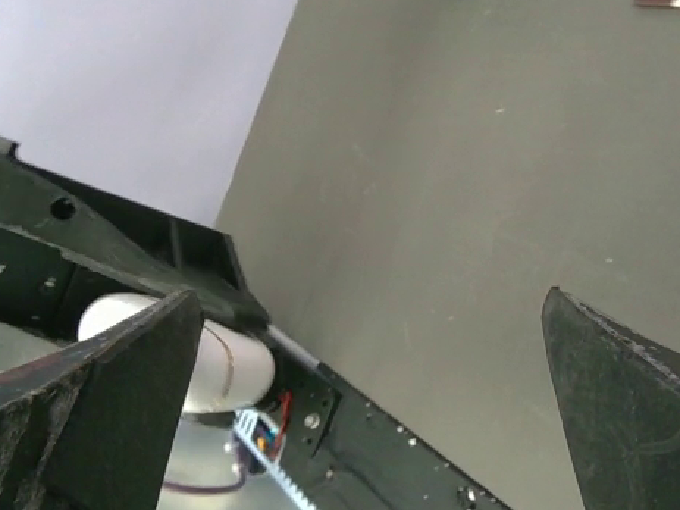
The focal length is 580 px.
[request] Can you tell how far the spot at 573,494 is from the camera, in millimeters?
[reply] 382 mm
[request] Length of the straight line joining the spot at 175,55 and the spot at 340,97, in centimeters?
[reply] 24.8 cm
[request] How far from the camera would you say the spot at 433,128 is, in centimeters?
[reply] 54.3 cm
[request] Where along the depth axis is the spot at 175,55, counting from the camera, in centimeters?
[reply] 75.9 cm
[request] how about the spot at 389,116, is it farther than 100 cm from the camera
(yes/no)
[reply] No
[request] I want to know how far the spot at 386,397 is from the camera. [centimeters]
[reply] 52.2 cm
